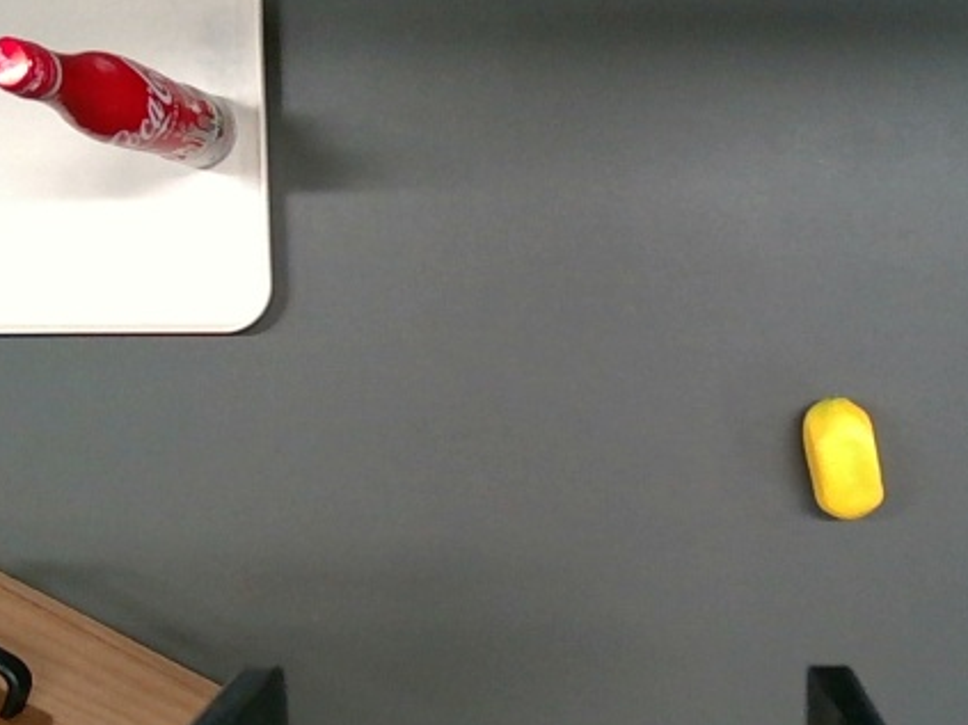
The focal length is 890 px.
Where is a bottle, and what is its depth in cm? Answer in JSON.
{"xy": [120, 104], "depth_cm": 49.9}
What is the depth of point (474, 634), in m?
0.650
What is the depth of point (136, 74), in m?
0.509
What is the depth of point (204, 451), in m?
0.649
